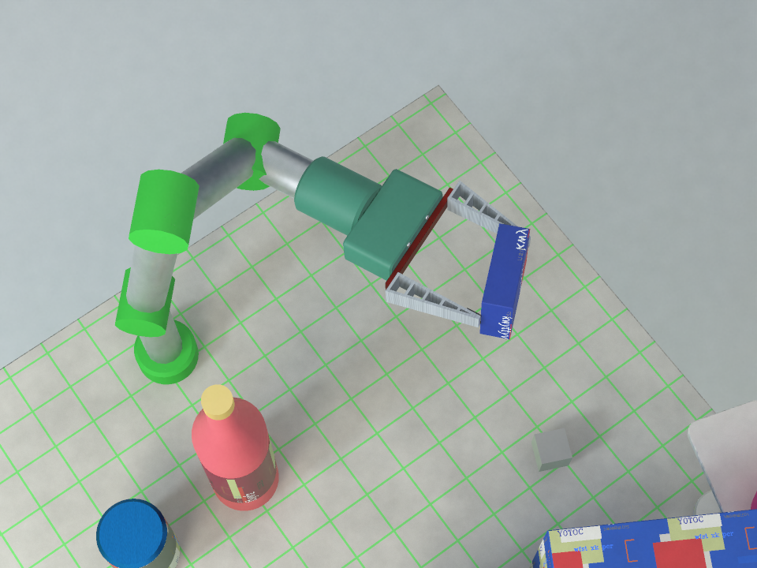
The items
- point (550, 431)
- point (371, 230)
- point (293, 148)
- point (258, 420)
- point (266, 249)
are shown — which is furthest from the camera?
point (293, 148)

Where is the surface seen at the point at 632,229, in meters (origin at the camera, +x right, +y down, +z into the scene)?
(0.463, -0.100, 2.655)

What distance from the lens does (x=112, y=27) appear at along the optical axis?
2.815 meters

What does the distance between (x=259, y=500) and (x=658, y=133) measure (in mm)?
1401

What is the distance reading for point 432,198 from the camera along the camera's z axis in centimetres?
138.4

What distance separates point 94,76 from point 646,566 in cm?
179.8

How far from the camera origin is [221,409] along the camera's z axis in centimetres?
135.9

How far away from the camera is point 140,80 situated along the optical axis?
2772mm

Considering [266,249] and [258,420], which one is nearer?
[258,420]

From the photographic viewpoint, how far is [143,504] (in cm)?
152.1

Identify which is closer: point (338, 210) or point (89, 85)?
point (338, 210)

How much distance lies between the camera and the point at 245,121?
1419 mm

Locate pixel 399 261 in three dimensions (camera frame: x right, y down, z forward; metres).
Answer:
(0.020, -0.021, 1.367)

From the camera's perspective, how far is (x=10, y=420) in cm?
166.9

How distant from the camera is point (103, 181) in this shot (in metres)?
2.694

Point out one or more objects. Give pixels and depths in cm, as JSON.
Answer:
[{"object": "box", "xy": [504, 281], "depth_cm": 132.3}]

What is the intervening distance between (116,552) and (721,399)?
4.440 ft

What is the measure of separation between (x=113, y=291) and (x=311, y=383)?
3.336ft
